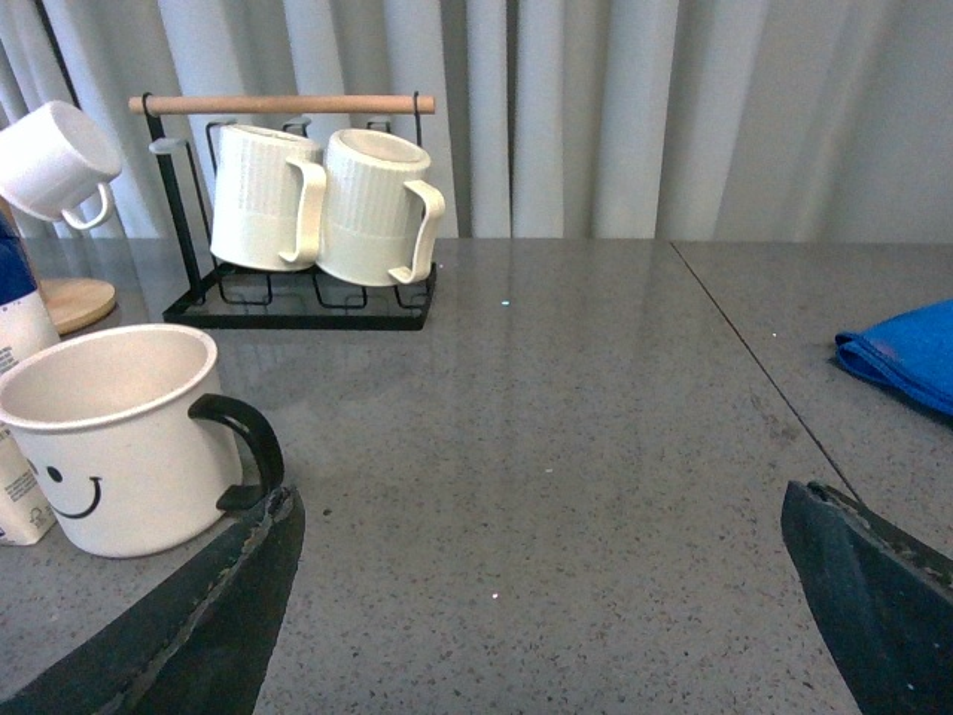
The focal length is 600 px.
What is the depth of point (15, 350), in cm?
29.4
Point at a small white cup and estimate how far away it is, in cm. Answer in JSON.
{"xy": [270, 182], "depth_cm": 44.2}
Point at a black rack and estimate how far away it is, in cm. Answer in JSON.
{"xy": [233, 297], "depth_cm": 57.9}
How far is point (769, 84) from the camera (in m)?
0.659
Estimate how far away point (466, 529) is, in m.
0.310
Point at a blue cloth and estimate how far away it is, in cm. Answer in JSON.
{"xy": [904, 353], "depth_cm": 41.5}
